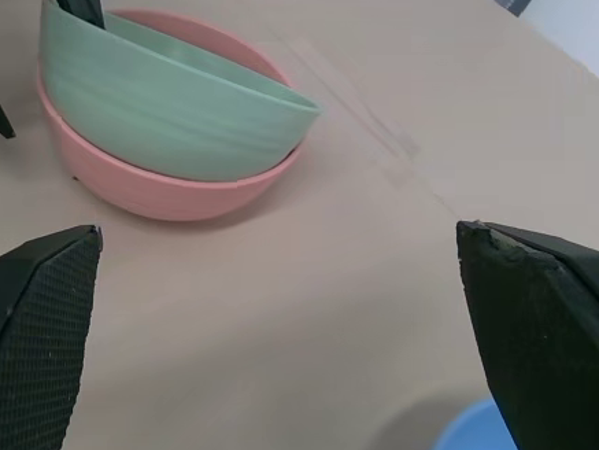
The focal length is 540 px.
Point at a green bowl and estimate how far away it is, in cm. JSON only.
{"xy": [172, 107], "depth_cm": 22.4}
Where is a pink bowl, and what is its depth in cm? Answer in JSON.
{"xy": [144, 192], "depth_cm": 24.8}
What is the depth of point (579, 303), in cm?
6.6
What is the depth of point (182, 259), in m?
0.268
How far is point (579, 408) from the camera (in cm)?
6.4
